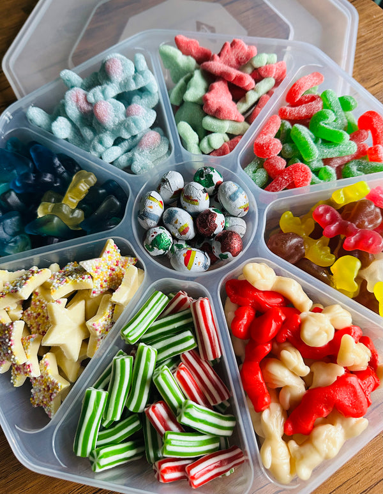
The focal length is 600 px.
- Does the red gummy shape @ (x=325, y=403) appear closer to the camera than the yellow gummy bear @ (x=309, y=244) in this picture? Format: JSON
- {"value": true}
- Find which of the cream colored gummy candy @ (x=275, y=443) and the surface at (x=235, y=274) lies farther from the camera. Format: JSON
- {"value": "surface at (x=235, y=274)"}
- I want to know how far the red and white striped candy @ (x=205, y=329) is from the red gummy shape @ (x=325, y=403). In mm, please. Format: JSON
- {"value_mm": 74}
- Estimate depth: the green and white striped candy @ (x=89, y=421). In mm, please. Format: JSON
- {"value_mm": 316}
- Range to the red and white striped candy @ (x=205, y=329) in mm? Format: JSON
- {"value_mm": 330}
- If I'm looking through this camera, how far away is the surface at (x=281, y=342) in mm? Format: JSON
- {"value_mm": 326}
